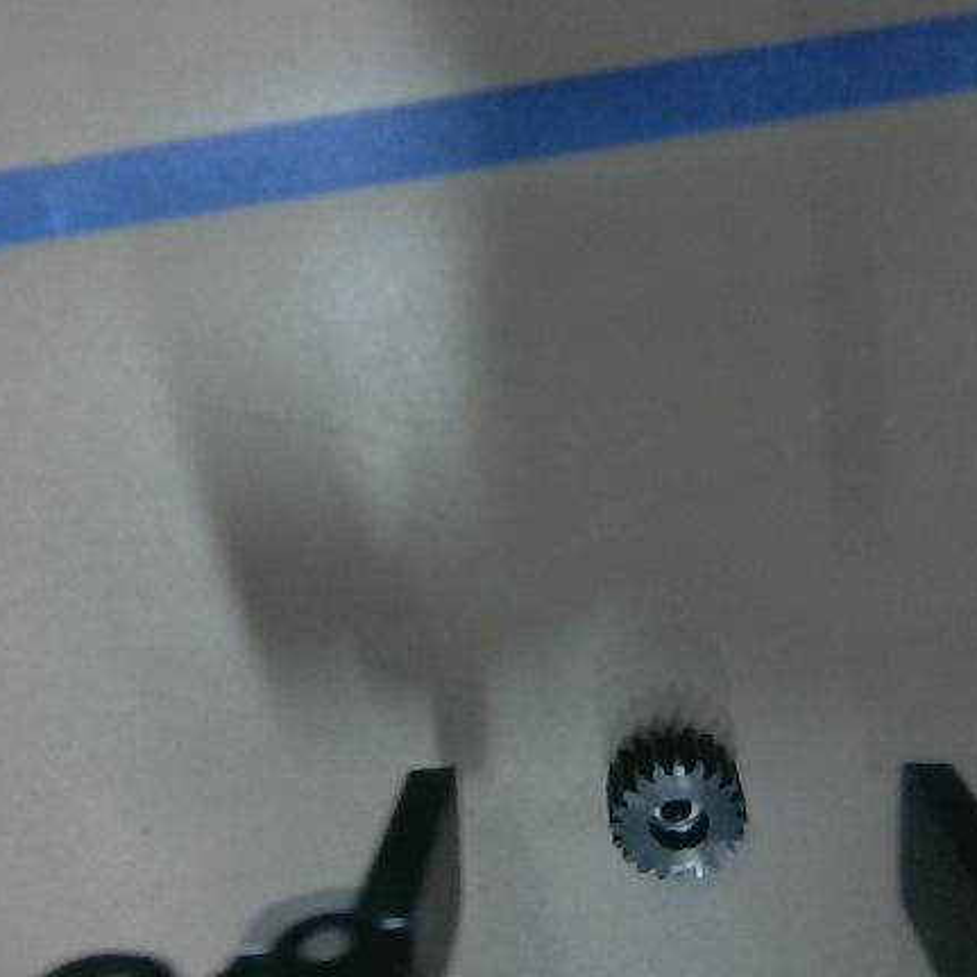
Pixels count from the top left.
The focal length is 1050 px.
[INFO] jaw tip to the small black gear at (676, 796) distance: 4 millimetres
